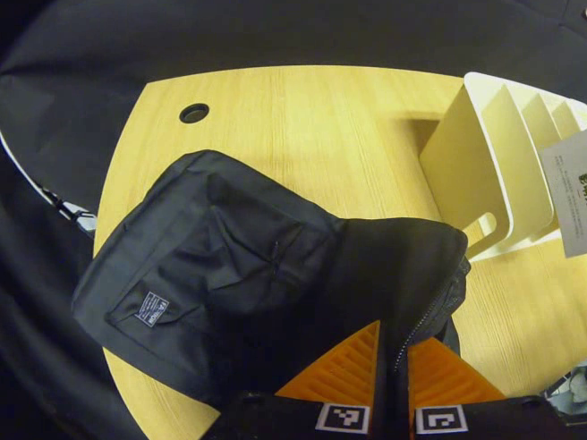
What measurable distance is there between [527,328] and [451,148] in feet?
1.16

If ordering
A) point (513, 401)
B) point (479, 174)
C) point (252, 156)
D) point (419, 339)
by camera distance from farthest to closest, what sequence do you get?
point (252, 156) → point (479, 174) → point (419, 339) → point (513, 401)

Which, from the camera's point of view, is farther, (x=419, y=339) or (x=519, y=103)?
(x=519, y=103)

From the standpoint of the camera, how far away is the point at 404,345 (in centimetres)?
10.7

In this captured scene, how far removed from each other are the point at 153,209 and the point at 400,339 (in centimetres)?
27.3

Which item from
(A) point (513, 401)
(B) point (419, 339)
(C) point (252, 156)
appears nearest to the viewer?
(A) point (513, 401)

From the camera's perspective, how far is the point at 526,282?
34.4cm

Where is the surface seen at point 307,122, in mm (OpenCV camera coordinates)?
(15, -187, 461)

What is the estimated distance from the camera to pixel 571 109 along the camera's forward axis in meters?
0.29

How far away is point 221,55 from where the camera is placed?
1.521 ft

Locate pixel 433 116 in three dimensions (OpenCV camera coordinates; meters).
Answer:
(0.264, -0.238, 0.483)

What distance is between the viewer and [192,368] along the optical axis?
0.27m

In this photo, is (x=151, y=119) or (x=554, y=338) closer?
(x=554, y=338)

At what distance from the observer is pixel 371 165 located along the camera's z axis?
1.401ft

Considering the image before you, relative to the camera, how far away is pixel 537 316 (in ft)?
1.04

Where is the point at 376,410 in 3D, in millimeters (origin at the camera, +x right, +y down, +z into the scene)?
(20, 69, 69)

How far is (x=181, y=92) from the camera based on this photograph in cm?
49.7

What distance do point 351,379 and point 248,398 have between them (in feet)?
0.13

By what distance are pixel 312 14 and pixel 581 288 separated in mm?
784

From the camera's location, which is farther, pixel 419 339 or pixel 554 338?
pixel 554 338

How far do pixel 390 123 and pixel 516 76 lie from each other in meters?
0.46

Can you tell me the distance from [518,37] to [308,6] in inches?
18.52

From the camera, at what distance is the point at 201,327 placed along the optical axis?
0.30 meters
